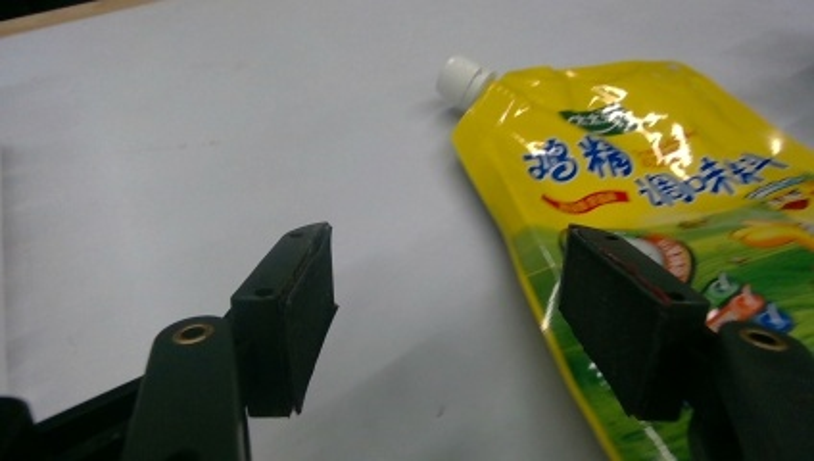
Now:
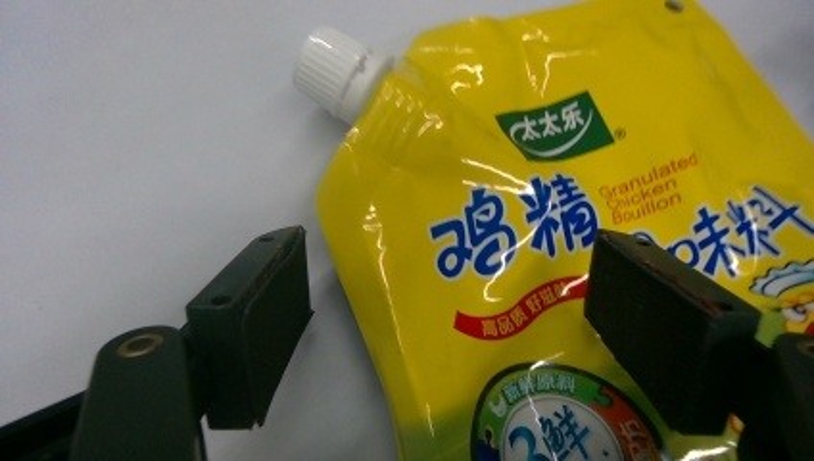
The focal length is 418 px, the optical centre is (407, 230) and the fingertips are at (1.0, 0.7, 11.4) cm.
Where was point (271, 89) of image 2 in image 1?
[414, 100]
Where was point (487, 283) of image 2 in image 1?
[560, 185]
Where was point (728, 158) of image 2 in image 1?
[721, 137]
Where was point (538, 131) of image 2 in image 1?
[587, 122]
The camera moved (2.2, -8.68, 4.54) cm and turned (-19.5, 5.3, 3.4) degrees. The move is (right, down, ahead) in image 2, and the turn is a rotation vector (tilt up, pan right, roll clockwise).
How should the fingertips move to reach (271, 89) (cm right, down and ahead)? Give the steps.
In image 1: (414, 100)
Lens distortion: small
Without the rotation = (414, 100) rotated by (19.5, -5.3, -3.4) degrees = (358, -82)
Disparity in y = -82 − 89 = -171 px
Pixels from centre = -82 − 230 = -312 px
Depth = (focal length × move down − pixels from centre × move ahead) ÷ disparity = (418 × (-8.68) − (-312) × 4.54) ÷ (-171) = (-3628.24 − (-1416.48)) ÷ (-171) = -2211.76 ÷ (-171) = 12.9 cm
Right of the camera = (x − centre x) × depth ÷ focal length = (271 − 407) × 12.9 ÷ 418 = -4.2 cm
Down from the camera = (y − centre y) × depth ÷ focal length = (89 − 230) × 12.9 ÷ 418 = -4.4 cm
From the fingertips = (right, down, depth) − fingertips = (-4.2, -4.4, 12.9) − (1.0, 0.7, 11.4) = (-5.2, -5.1, 1.5) cm
Between the fingers? no
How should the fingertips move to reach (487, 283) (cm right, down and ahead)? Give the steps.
In image 1: (560, 185)
Lens distortion: small
Without the rotation = (560, 185) rotated by (19.5, -5.3, -3.4) degrees = (523, 24)
Disparity in y = 24 − 283 = -259 px
Pixels from centre = 24 − 230 = -206 px
Depth = (focal length × move down − pixels from centre × move ahead) ÷ disparity = (418 × (-8.68) − (-206) × 4.54) ÷ (-259) = (-3628.24 − (-935.24)) ÷ (-259) = -2693 ÷ (-259) = 10.4 cm
Right of the camera = (x − centre x) × depth ÷ focal length = (487 − 407) × 10.4 ÷ 418 = 2.0 cm
Down from the camera = (y − centre y) × depth ÷ focal length = (283 − 230) × 10.4 ÷ 418 = 1.3 cm
From the fingertips = (right, down, depth) − fingertips = (2.0, 1.3, 10.4) − (1.0, 0.7, 11.4) = (1.0, 0.6, -1.0) cm
Between the fingers? yes
